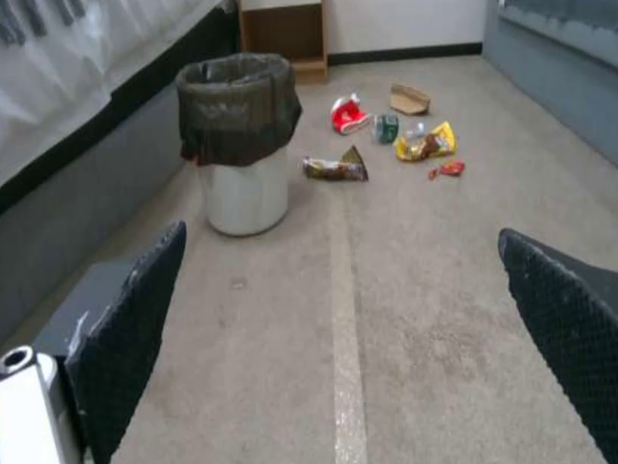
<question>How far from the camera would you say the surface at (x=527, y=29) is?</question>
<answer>1375 millimeters</answer>
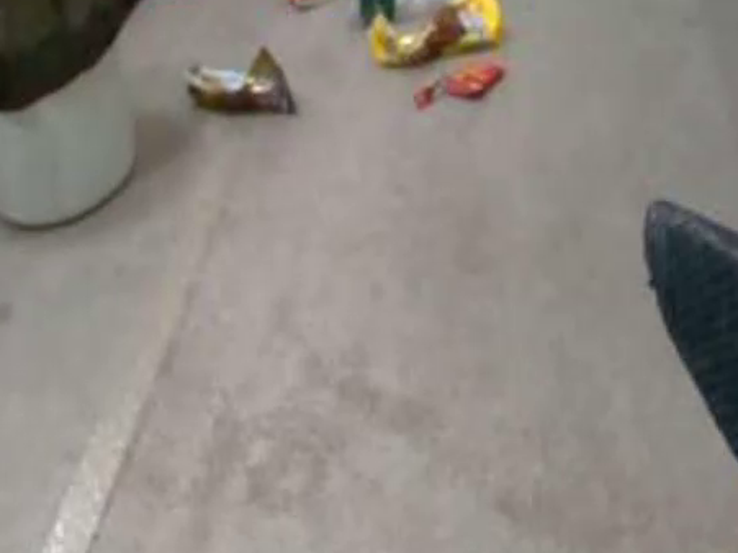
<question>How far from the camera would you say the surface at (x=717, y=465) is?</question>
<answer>616 millimeters</answer>
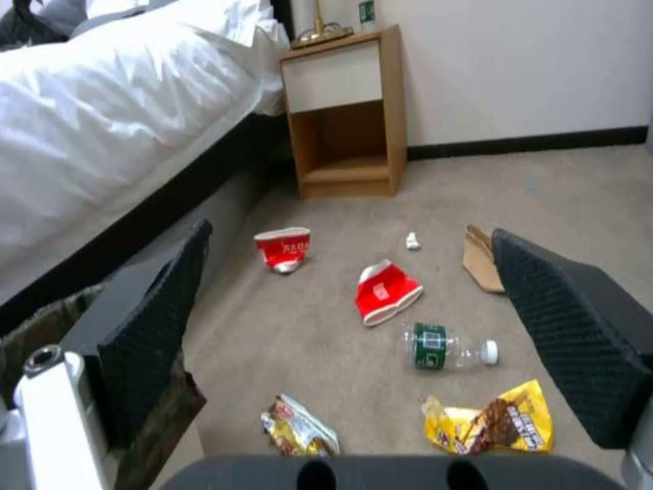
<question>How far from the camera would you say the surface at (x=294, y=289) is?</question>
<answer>904 millimeters</answer>
